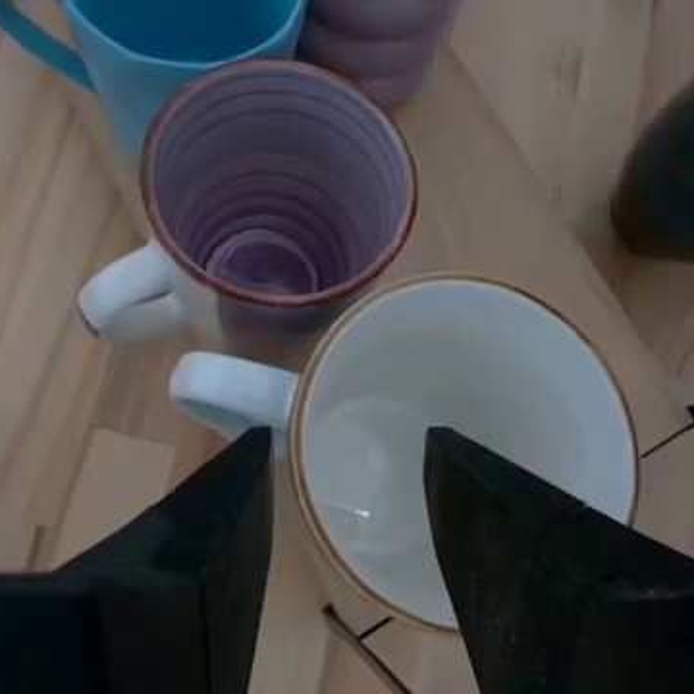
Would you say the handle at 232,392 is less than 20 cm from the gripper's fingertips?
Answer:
yep
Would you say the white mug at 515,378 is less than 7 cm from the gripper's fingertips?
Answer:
nope
